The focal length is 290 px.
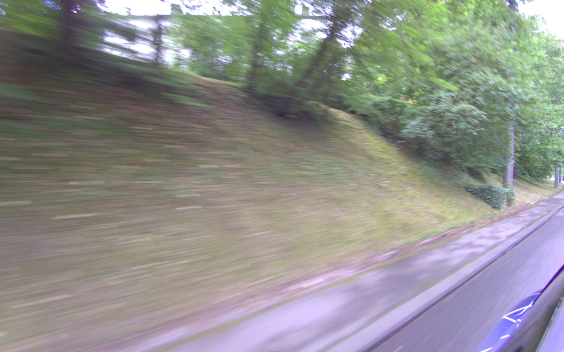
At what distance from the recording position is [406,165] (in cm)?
1036

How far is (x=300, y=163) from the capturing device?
270 inches

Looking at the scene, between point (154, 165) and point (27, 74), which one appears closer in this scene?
point (154, 165)

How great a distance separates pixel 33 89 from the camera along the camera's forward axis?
4932 millimetres

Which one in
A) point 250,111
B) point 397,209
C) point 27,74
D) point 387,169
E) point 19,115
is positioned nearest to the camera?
point 19,115

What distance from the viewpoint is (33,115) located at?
4464mm

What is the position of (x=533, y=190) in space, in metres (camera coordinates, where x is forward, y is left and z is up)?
(20.86, -18.24, -1.20)

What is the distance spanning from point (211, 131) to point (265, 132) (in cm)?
160

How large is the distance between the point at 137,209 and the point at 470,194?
11652 mm

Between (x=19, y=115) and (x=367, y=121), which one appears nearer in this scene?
(x=19, y=115)

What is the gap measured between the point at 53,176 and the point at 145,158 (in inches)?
48.5

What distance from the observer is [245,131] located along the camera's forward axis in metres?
7.12

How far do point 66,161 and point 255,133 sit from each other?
162 inches

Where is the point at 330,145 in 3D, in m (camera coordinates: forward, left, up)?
(8.85, -1.58, 0.79)

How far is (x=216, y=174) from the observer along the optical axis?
509cm

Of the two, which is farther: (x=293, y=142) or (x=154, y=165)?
(x=293, y=142)

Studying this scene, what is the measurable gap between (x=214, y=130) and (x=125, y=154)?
231 centimetres

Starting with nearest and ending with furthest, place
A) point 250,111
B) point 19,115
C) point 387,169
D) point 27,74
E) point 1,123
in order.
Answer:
point 1,123, point 19,115, point 27,74, point 250,111, point 387,169

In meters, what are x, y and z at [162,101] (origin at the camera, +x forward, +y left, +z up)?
(6.61, 2.62, 1.57)

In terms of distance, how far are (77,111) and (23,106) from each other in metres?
0.71

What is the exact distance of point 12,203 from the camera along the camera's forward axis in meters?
3.14

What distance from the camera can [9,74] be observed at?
16.4ft

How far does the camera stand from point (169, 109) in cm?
633
